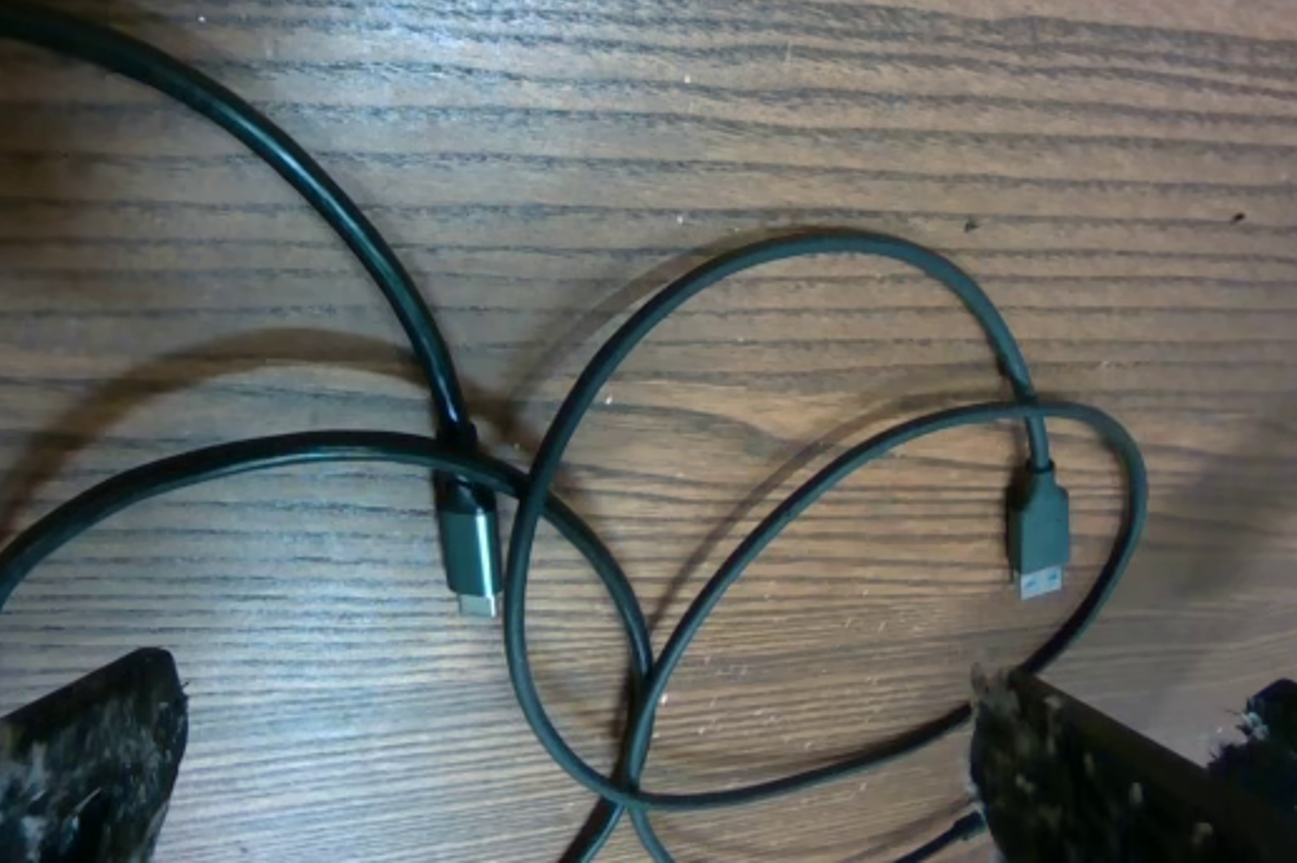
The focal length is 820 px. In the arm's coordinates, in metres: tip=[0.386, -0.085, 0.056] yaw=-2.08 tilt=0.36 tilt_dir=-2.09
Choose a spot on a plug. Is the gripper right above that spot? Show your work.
Plug: pixel (1034, 497)
Spot straight below the gripper: (473, 477)
Gap right in the image ≈ 0.143 m
Gap up in the image ≈ -0.037 m
Image right, in the arm's axes = (cos(yaw), sin(yaw)) = (cos(-2.08), sin(-2.08)) = (-0.487, -0.873)
Image up, in the arm's axes = (-sin(yaw), cos(yaw)) = (0.873, -0.487)
Move = gap right × image right + gap up × image up = 0.143 × (-0.487, -0.873) + (-0.037) × (0.873, -0.487) = (-0.102, -0.107) m
Goal = tip + move = (0.386, -0.085) + (-0.102, -0.107) = (0.284, -0.192) m
Distance to move = √((-0.102)² + (-0.107)²) = 0.148 m
Lined up (within 0.02 m)? 0.148 ≥ 0.02, so no
